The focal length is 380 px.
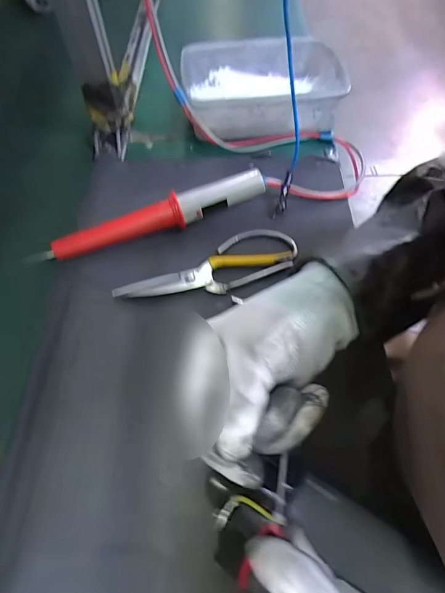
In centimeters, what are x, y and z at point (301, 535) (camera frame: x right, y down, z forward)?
(4.3, 13.0, 20.7)

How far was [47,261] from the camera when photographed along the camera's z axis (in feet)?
1.384

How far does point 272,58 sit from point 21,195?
1.546ft

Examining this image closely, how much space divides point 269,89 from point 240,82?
0.051 meters

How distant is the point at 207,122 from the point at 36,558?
498mm

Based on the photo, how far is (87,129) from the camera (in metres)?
0.599

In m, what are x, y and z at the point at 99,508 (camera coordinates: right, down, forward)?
(-0.099, 0.170, 0.305)

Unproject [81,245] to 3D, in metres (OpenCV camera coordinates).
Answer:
(-0.155, -0.057, 0.420)

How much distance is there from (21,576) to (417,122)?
202.7cm

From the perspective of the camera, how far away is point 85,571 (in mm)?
278

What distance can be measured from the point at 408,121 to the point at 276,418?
1.907 meters

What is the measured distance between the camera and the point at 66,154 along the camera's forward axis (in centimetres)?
59.9

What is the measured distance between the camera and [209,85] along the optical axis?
58.9 cm

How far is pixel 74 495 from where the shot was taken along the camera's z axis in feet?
1.020

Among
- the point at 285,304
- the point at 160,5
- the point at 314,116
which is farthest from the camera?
the point at 160,5

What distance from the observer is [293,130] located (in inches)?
21.15

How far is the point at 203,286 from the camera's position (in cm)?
40.6

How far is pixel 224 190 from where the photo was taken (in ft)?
1.434

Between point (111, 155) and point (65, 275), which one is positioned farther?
point (111, 155)

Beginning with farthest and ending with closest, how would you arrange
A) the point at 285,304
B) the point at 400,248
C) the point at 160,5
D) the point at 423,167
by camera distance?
the point at 160,5, the point at 423,167, the point at 400,248, the point at 285,304

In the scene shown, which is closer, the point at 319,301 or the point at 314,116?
the point at 319,301

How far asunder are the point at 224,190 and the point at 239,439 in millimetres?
308

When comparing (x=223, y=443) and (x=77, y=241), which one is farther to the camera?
(x=77, y=241)
